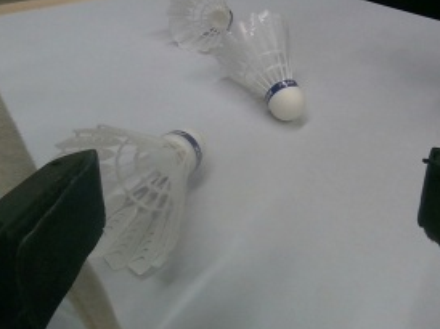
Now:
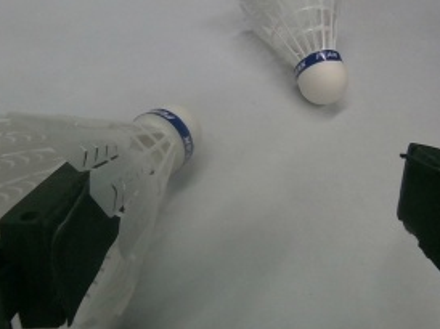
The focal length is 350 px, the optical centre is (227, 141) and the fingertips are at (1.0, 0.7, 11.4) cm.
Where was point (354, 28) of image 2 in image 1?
[303, 66]
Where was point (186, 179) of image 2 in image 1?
[198, 181]
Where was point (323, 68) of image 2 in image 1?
[286, 92]
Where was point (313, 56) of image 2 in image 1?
[277, 85]
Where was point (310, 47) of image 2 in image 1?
[274, 80]
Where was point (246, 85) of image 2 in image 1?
[230, 115]
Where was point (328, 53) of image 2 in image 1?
[288, 82]
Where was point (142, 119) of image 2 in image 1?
[165, 136]
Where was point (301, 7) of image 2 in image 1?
[262, 52]
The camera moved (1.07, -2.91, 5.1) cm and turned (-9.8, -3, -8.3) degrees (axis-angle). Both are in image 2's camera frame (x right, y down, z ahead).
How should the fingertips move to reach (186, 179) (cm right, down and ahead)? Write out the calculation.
In image 1: (198, 181)
Lens distortion: small
Without the rotation = (198, 181) rotated by (9.8, 3, 8.3) degrees = (215, 118)
Parallax in y = 118 - 179 = -61 px
Pixels from centre = 118 - 141 = -23 px
Depth = (focal length * move down - pixels from centre * move ahead) / parallax = (350 * (-2.91) - (-23) * 5.1) / (-61) = (-1018.5 - (-117.3)) / (-61) = -901.2 / (-61) = 14.8 cm
Right of the camera = (x - centre x) * depth / focal length = (186 - 227) * 14.8 / 350 = -1.7 cm
Down from the camera = (y - centre y) * depth / focal length = (179 - 141) * 14.8 / 350 = 1.6 cm
Offset = (right, down, depth) - fingertips = (-1.7, 1.6, 14.8) - (1.0, 0.7, 11.4) = (-2.7, 0.9, 3.4) cm
Would the fingertips close on that exact spot? no
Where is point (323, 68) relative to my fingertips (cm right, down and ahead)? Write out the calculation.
In image 1: (286, 92)
Lens distortion: small
Without the rotation = (286, 92) rotated by (9.8, 3, 8.3) degrees = (319, 39)
Parallax in y = 39 - 68 = -29 px
Pixels from centre = 39 - 141 = -102 px
Depth = (focal length * move down - pixels from centre * move ahead) / parallax = (350 * (-2.91) - (-102) * 5.1) / (-29) = (-1018.5 - (-520.2)) / (-29) = -498.3 / (-29) = 17.2 cm
Right of the camera = (x - centre x) * depth / focal length = (323 - 227) * 17.2 / 350 = 4.7 cm
Down from the camera = (y - centre y) * depth / focal length = (68 - 141) * 17.2 / 350 = -3.6 cm
Offset = (right, down, depth) - fingertips = (4.7, -3.6, 17.2) - (1.0, 0.7, 11.4) = (3.7, -4.3, 5.8) cm
Would the fingertips close on that exact spot? no
